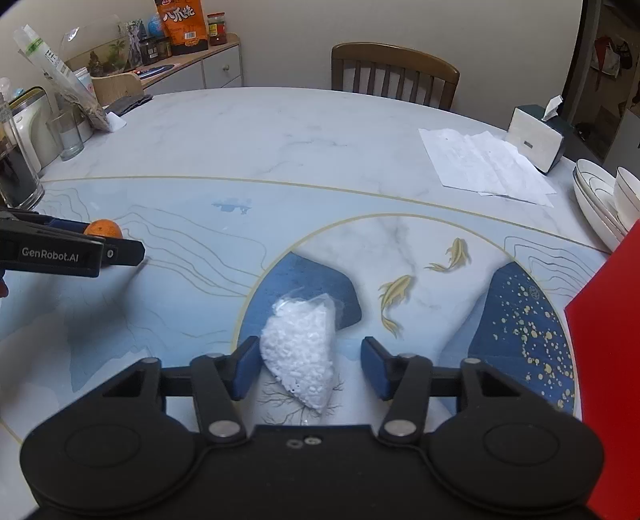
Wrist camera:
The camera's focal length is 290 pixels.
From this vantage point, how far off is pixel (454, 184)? 283 mm
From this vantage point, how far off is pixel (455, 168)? 303 mm
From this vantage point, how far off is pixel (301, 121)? 365 mm
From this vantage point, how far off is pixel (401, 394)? 74 mm
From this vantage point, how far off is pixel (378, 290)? 198 mm
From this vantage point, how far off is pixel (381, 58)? 824 mm
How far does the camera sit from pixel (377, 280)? 204 mm
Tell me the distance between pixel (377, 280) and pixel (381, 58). 995 mm
